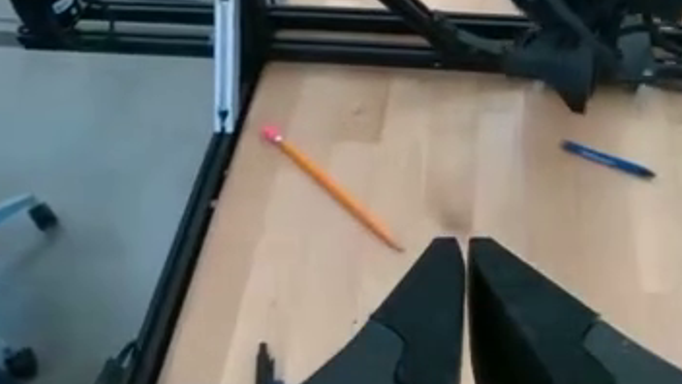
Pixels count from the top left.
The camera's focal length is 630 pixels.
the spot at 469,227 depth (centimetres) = 56
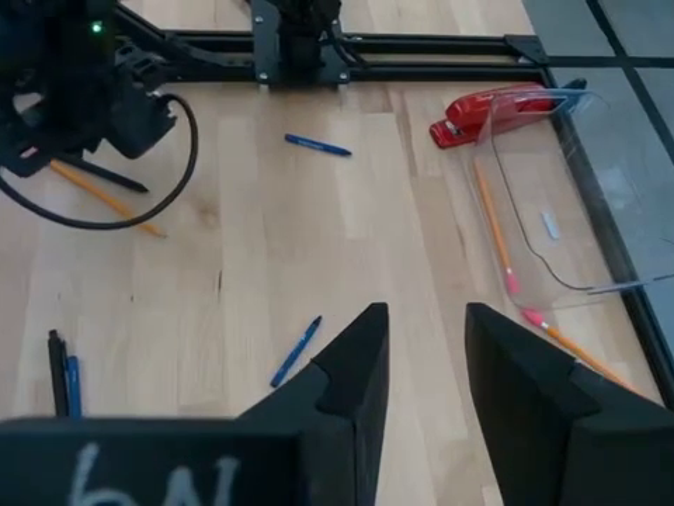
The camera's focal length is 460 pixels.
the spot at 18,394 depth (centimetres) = 45
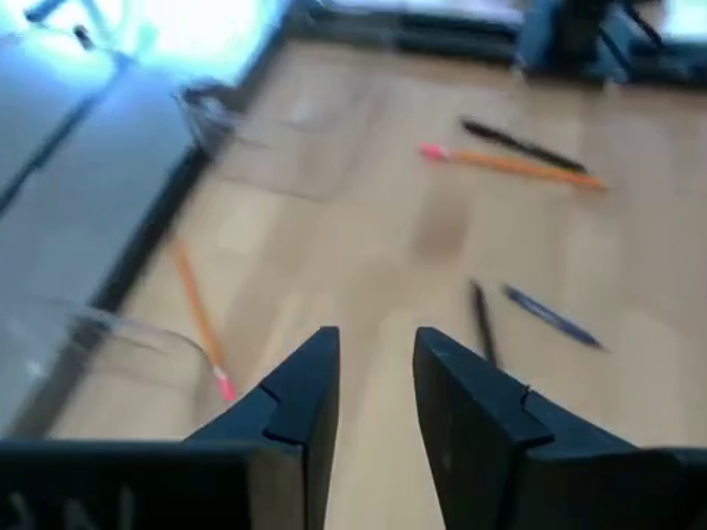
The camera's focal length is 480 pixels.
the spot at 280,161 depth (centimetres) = 54
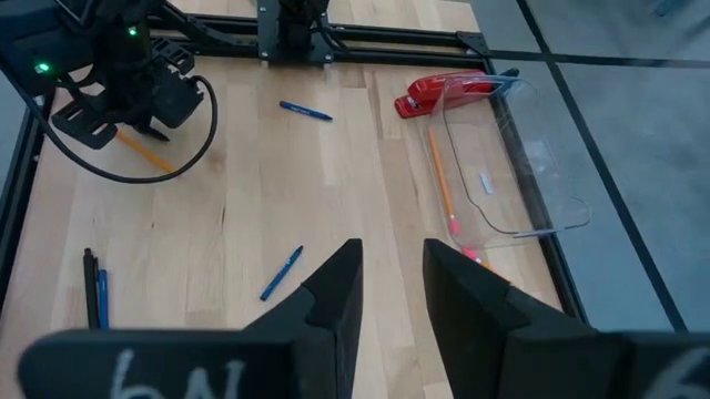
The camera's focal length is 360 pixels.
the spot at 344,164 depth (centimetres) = 57
